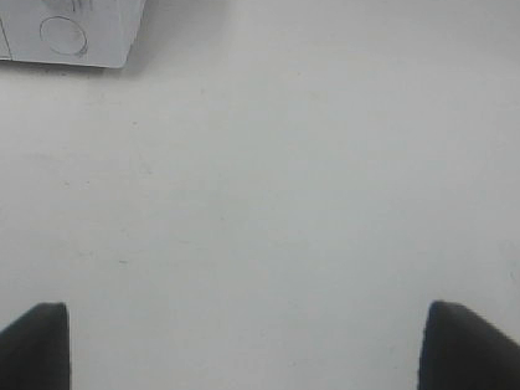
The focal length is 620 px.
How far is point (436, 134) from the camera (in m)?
0.510
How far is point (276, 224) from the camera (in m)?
0.441
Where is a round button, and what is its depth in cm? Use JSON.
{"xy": [62, 32], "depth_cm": 48.9}
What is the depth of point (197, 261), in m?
0.417
